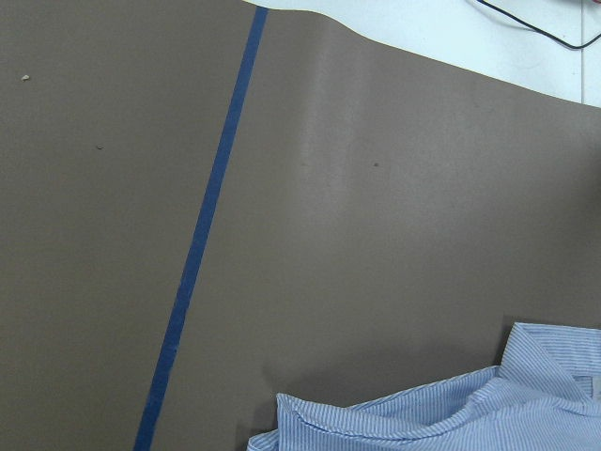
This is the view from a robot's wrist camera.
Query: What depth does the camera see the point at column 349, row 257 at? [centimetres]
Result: 32.9
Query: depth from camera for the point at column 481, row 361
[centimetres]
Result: 32.9
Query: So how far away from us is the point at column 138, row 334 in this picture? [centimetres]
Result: 28.6
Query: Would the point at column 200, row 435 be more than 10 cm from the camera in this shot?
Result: yes
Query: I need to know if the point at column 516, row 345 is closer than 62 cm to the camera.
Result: yes
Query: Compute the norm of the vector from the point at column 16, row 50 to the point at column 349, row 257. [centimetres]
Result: 29.0
